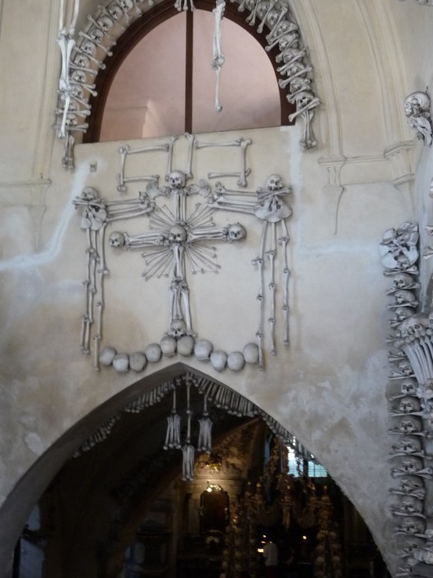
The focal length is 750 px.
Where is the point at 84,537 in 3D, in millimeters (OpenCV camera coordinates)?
(-1128, 2129, 6363)

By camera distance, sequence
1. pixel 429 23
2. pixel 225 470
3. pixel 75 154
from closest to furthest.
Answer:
1. pixel 429 23
2. pixel 75 154
3. pixel 225 470

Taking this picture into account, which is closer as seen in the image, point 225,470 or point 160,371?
point 160,371

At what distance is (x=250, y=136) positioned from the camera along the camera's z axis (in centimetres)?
439

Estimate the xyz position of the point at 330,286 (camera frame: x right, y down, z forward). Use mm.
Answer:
(618, -12, 4086)

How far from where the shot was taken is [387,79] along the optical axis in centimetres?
417

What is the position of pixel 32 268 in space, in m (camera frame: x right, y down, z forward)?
(-1.10, -0.12, 4.49)

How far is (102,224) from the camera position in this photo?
4430 mm

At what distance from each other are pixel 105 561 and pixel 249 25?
4.58 meters

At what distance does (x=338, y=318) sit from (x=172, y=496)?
30.4 ft

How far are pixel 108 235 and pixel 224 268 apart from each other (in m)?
0.74

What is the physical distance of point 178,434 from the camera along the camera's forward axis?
429 centimetres

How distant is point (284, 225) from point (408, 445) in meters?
1.37

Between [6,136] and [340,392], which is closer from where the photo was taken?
[340,392]

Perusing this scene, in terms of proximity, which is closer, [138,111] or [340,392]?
[340,392]

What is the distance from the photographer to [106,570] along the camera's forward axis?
6560mm

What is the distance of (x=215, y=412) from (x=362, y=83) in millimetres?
3160

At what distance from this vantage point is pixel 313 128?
4.31m

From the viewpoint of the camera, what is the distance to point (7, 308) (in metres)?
4.46

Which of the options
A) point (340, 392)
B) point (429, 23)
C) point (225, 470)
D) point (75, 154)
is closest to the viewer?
point (429, 23)

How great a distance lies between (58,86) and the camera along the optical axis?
4709mm

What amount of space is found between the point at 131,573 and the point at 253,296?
29.7 ft

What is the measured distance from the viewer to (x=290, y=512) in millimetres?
12754
